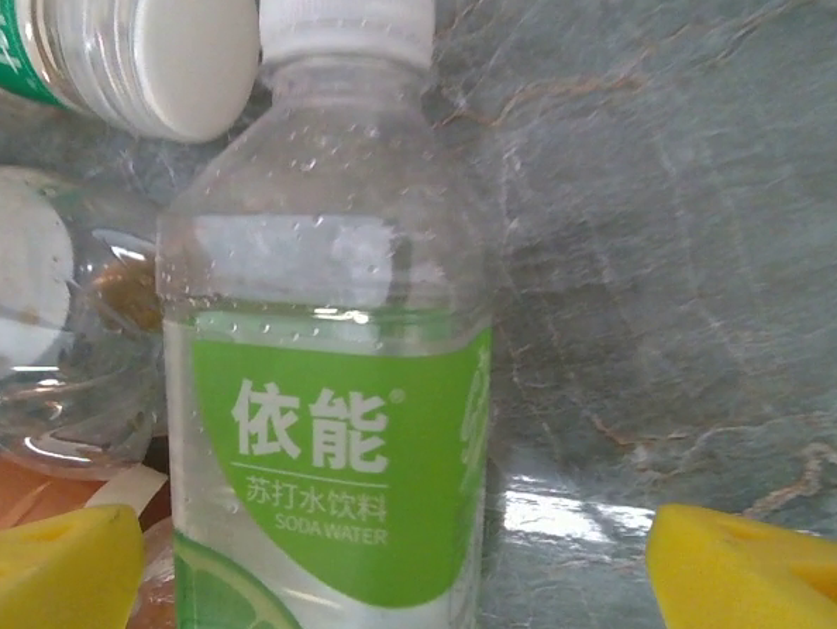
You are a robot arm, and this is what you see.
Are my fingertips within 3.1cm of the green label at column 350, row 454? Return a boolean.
true
